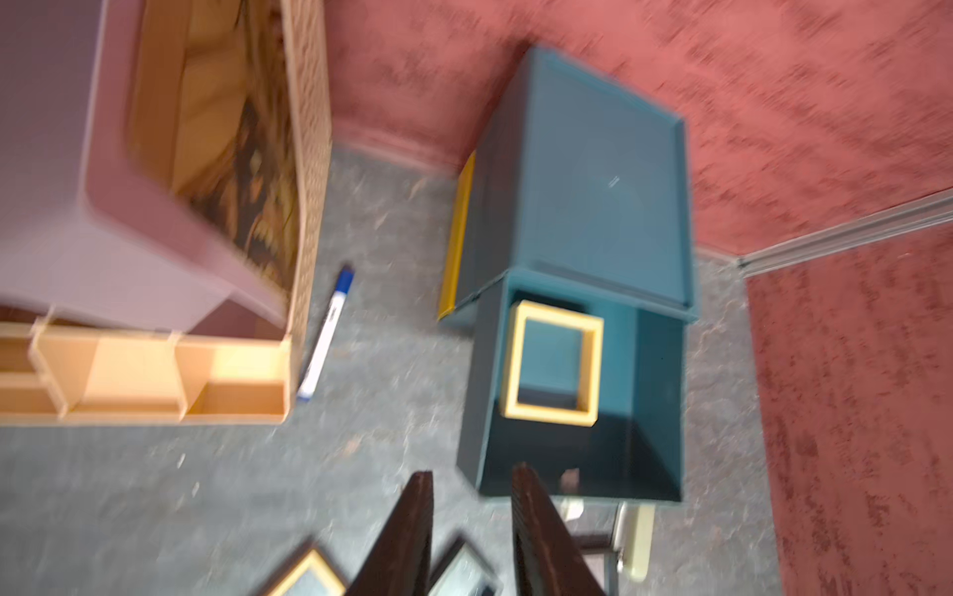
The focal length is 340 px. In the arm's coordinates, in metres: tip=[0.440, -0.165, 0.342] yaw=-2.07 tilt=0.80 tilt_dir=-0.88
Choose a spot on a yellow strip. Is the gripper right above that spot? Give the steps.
Yellow strip: pixel (451, 299)
Going straight down, the gripper lands at: (373, 415)
Error right in the picture ≈ 0.071 m
Error up in the picture ≈ 0.120 m
Picture right, in the arm's axes = (cos(yaw), sin(yaw)) = (cos(-2.07), sin(-2.07)) = (-0.479, -0.878)
Picture up, in the arm's axes = (-sin(yaw), cos(yaw)) = (0.878, -0.479)
Move = error right · picture right + error up · picture up = 0.071 · (-0.479, -0.878) + 0.120 · (0.878, -0.479) = (0.071, -0.120) m
Target = tip + move = (0.440, -0.165) + (0.071, -0.120) = (0.511, -0.285) m
Distance to move = √(0.071² + (-0.120)²) = 0.139 m
Lined up (within 0.02 m)? 0.139 ≥ 0.02, so no
